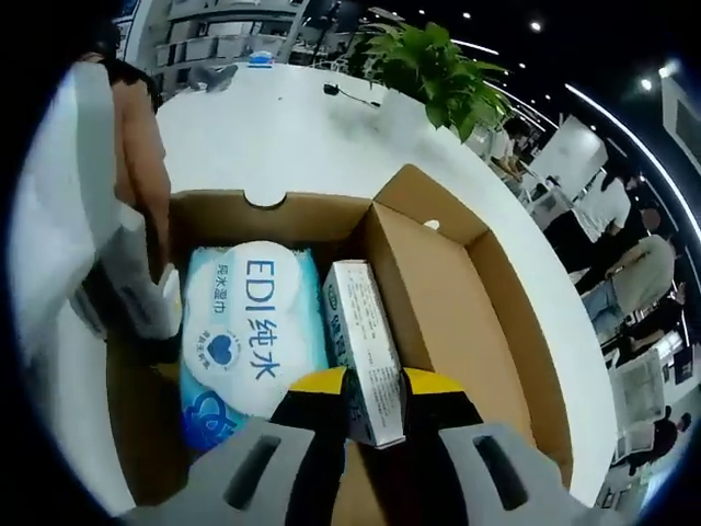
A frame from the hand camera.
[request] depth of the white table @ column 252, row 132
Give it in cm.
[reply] 33.6 cm
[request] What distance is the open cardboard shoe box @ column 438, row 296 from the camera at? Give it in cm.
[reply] 14.5 cm
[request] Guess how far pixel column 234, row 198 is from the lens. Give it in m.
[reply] 0.123 m
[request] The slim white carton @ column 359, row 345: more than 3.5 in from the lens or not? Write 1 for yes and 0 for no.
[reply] 1
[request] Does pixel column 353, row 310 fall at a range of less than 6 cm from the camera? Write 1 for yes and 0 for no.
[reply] 0
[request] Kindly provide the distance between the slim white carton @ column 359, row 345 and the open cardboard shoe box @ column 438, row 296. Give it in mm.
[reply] 63 mm
